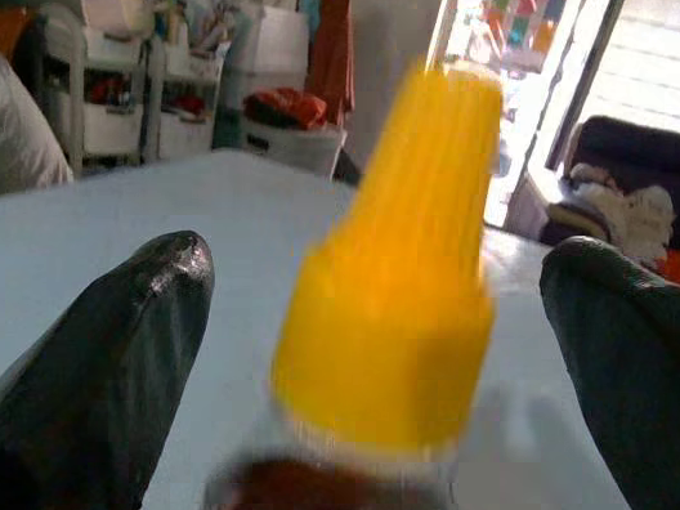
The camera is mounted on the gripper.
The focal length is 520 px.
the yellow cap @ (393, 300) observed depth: 2.9 inches
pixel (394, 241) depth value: 3.0 inches
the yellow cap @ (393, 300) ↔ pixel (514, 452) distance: 8.5 inches
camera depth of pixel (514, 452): 10.0 inches
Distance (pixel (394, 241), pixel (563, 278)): 1.4 inches
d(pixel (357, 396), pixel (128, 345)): 1.2 inches
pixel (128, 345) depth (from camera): 2.5 inches
